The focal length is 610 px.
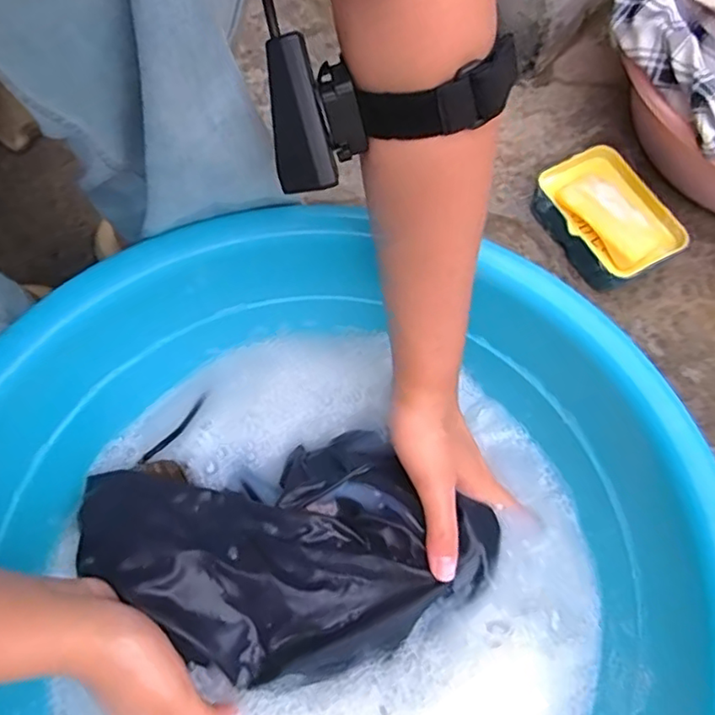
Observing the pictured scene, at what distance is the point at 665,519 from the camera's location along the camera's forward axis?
1.150ft

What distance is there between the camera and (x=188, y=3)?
0.237m

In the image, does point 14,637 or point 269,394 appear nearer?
point 14,637

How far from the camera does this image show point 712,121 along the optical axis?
0.492 meters

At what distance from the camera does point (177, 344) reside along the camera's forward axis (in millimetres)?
441

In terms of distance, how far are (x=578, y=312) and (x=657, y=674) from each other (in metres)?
0.208

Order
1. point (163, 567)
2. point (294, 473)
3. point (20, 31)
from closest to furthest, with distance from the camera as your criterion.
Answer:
point (20, 31), point (163, 567), point (294, 473)

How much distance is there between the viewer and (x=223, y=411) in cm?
45.9

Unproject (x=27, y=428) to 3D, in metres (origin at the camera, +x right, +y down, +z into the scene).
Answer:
(-0.209, 0.045, 0.387)

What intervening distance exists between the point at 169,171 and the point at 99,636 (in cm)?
24.5

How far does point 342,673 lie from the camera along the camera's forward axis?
1.208 ft

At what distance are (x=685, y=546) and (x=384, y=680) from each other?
18.8 centimetres

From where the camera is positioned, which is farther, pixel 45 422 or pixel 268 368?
pixel 268 368

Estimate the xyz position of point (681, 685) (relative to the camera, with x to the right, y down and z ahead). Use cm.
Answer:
(17.0, 17.2, 32.0)

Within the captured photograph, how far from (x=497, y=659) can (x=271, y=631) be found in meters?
0.138

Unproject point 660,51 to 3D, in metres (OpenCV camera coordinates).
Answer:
(0.257, -0.259, 0.517)

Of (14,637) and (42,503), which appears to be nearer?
(14,637)

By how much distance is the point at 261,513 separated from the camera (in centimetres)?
40.5

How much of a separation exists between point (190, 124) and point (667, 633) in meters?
0.366

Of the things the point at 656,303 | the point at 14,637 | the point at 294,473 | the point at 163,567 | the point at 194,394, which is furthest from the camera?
the point at 656,303

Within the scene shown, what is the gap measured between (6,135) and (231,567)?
1.684 ft

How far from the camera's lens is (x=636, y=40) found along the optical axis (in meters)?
0.534

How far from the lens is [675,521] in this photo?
34.4 cm
